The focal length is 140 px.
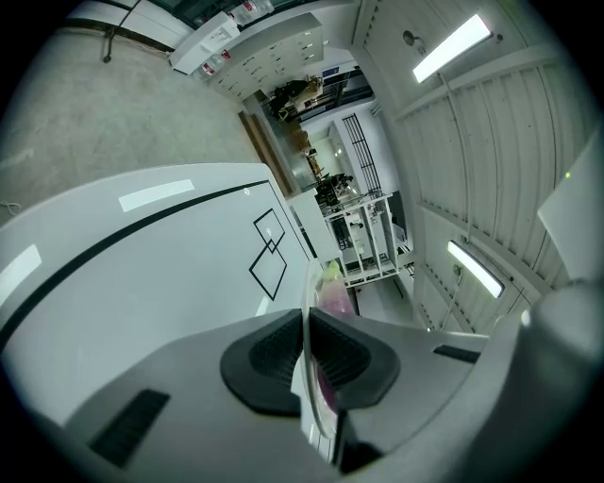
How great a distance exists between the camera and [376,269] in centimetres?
268.5

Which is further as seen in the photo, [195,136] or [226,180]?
[195,136]

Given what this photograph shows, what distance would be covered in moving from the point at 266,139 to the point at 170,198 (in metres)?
2.499

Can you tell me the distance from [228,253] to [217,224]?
0.037m

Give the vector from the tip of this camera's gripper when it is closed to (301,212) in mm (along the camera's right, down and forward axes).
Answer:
(2, -167, 446)

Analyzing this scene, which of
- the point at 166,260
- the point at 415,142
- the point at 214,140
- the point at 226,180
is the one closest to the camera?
the point at 166,260

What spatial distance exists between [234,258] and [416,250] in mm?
3757

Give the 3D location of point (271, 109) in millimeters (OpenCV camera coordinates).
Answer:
(-573, -2747, 2312)

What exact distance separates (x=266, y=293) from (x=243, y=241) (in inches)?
3.06

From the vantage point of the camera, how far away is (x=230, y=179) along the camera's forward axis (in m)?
0.198

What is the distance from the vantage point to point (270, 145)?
79.78 inches

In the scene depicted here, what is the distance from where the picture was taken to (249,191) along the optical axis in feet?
0.768

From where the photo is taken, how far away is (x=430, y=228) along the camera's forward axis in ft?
7.140

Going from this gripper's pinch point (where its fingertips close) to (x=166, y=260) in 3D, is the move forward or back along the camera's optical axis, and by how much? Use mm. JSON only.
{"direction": "back", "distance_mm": 23}

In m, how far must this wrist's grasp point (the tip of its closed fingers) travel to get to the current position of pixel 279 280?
0.123

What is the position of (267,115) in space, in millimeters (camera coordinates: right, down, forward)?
(-598, -2410, 2162)

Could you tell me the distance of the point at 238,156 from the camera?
57.12 inches

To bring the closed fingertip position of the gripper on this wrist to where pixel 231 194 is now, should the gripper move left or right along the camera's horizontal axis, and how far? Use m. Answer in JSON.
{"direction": "left", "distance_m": 0.105}

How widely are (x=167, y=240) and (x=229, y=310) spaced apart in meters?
0.091

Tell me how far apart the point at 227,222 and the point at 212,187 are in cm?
5.0

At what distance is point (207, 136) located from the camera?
1012 mm

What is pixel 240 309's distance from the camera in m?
0.142

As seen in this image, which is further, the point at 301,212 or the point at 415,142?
the point at 415,142

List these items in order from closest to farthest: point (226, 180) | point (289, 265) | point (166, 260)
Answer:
point (166, 260), point (226, 180), point (289, 265)

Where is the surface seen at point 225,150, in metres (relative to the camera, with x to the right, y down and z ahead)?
(-0.767, -0.950, 1.238)

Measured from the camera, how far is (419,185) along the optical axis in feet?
6.884

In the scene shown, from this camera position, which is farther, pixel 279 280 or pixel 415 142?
pixel 415 142
